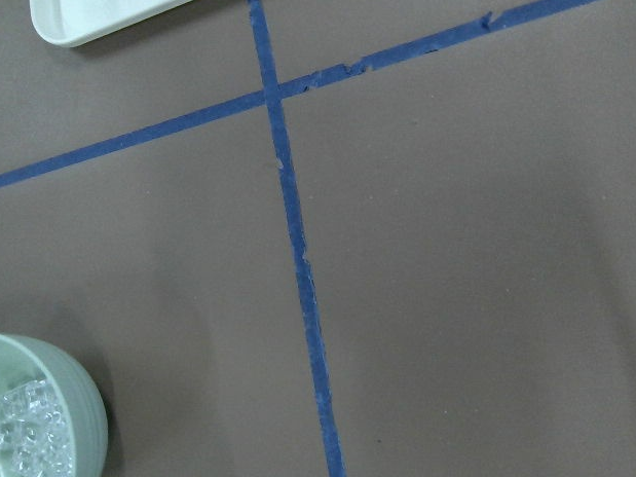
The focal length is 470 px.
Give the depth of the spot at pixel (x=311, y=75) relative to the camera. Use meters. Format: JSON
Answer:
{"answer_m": 0.290}
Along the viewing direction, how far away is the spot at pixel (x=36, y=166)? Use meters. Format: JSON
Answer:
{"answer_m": 0.351}
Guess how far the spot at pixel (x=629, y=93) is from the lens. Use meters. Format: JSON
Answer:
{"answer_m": 0.239}
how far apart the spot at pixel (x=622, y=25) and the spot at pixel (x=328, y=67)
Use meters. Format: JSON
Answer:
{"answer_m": 0.156}
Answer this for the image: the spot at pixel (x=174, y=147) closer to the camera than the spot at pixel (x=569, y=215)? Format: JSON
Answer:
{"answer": false}
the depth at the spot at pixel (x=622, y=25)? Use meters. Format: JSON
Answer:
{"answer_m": 0.241}
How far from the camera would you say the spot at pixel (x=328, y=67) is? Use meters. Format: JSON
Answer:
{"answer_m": 0.287}
